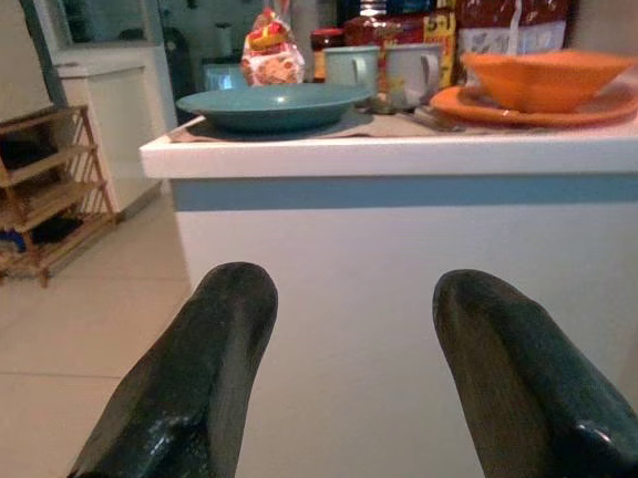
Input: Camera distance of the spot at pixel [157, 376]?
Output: The spot at pixel [157, 376] is at a depth of 62 millimetres.
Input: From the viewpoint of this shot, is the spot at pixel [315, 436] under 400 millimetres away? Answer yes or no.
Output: no
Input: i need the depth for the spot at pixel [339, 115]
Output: Measured from the camera, the spot at pixel [339, 115] is 487 millimetres away.
